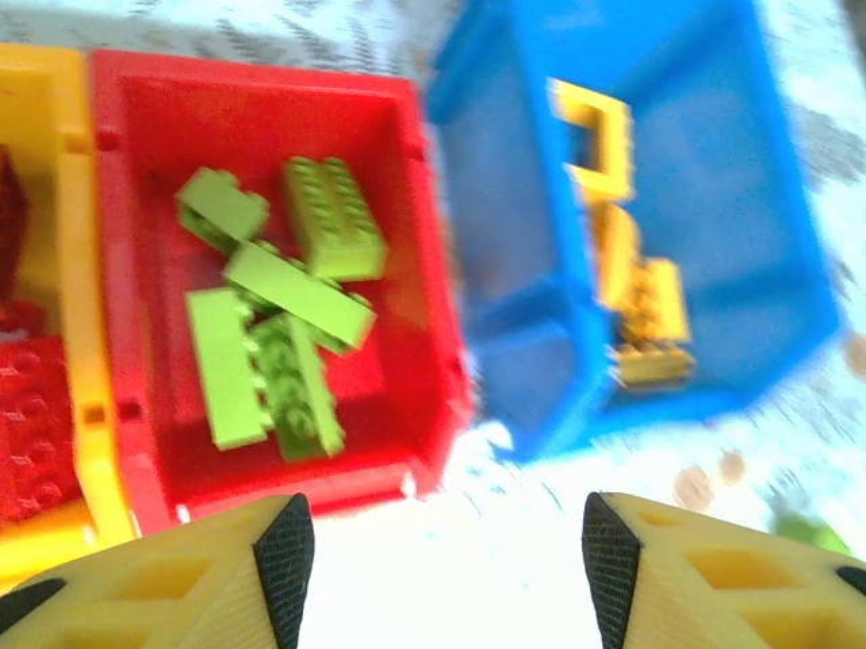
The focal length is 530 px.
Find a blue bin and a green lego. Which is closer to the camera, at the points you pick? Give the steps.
Blue bin: at (720, 206), depth ≈ 28.4 cm
Green lego: at (338, 233), depth ≈ 22.5 cm
Depths: 22.5 < 28.4
Closer to the camera: green lego
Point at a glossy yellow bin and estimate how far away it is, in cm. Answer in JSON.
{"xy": [49, 115], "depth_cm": 18.8}
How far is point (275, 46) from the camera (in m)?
0.285
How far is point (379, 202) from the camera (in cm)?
24.5
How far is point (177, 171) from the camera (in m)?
0.238
